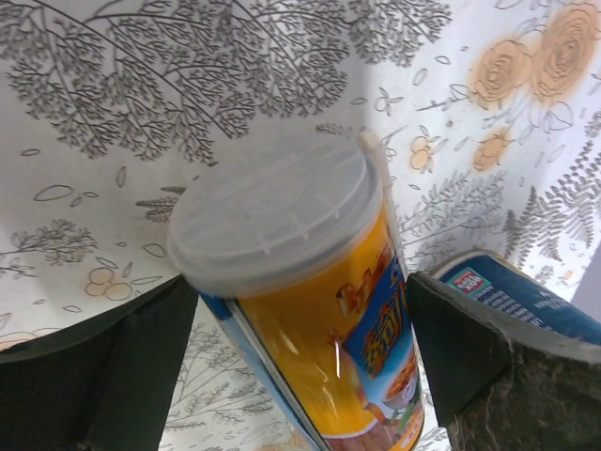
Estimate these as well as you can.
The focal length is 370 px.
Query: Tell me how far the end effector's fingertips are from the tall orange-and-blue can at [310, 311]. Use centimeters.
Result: 4 centimeters
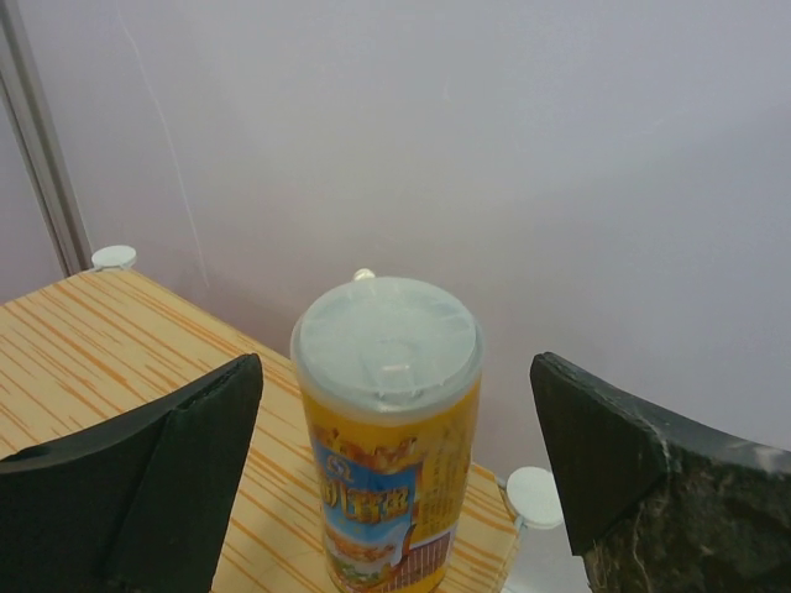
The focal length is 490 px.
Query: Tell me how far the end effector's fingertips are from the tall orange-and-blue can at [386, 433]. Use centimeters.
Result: 2 centimeters
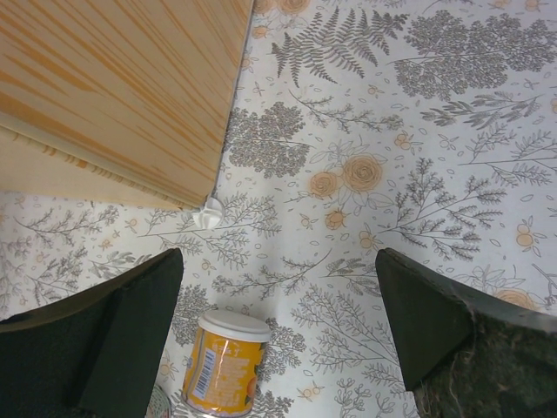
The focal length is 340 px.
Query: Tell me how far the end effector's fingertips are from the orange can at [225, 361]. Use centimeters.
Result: 17 centimeters
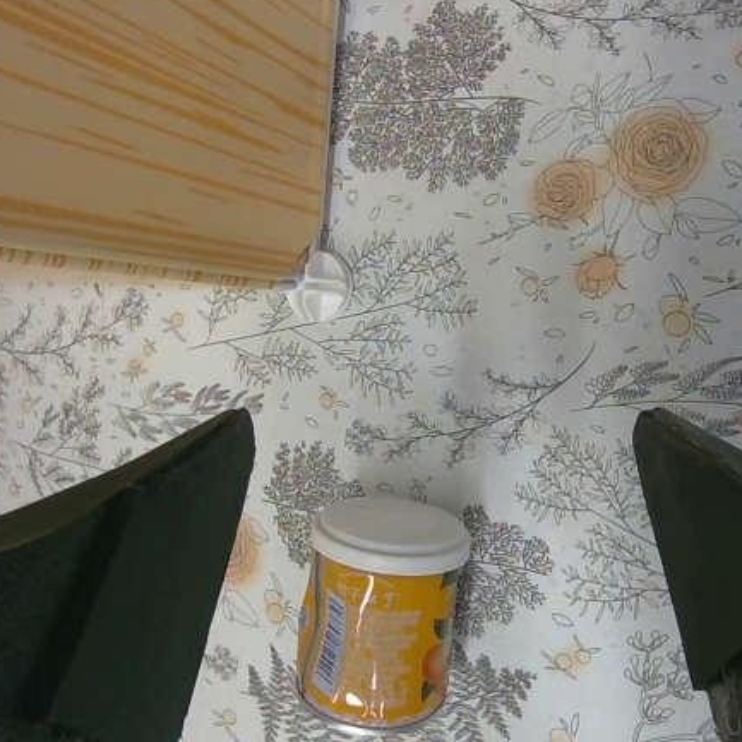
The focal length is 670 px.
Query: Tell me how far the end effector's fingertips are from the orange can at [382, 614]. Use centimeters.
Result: 13 centimeters
